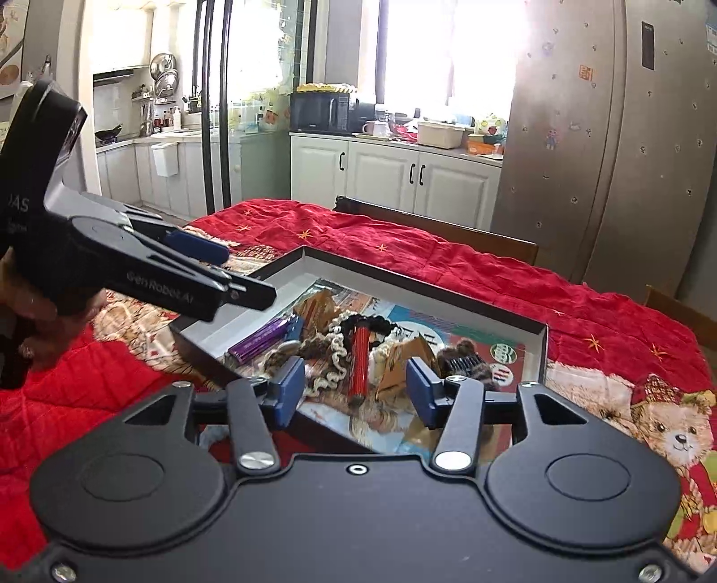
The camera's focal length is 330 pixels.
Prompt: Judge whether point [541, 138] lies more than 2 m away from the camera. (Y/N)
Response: N

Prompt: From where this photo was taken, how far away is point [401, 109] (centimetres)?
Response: Roughly 195.1 cm.

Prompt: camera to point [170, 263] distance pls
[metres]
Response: That's 0.144 m.

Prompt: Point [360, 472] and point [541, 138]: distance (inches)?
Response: Looks like 52.0 in.

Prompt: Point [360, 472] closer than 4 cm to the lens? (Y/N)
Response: N

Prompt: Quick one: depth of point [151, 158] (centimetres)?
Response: Approximately 269.5 cm.

